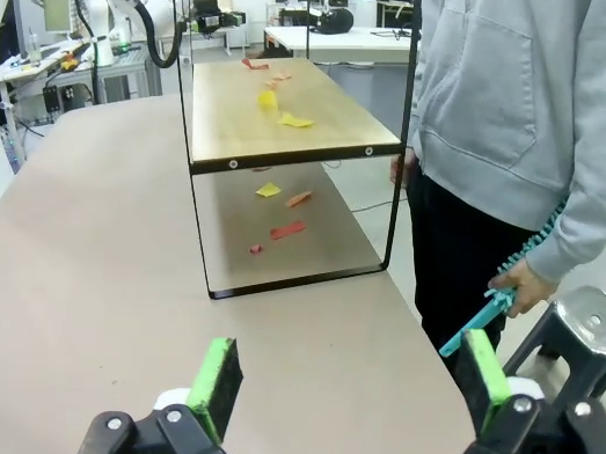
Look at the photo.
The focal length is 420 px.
How far is the point at <333, 26> from me, looking through this camera (mm)? Answer: 2087 millimetres
distance the point at <33, 400> and the point at <298, 283>
Measure in mm. Answer: 311 millimetres
Please determine how far apart the point at <88, 292> and the point at <442, 445> are. Measure in mm. Answer: 407 millimetres
The point at <205, 83> and the point at <183, 339>: distance (mm)? Answer: 361 millimetres
Nearer to camera: the point at <183, 339>, or the point at <205, 83>? Answer: the point at <183, 339>
how much farther is the point at <88, 292> compared to the point at <442, 445>
Measure in mm. Answer: 147 millimetres
how far away is the point at <33, 400> from the camera in this shot
Measure in mm. Answer: 318 millimetres
Under 750 millimetres from the camera, the point at <298, 283>? Write 1 for yes and 0 for no. Answer: 1
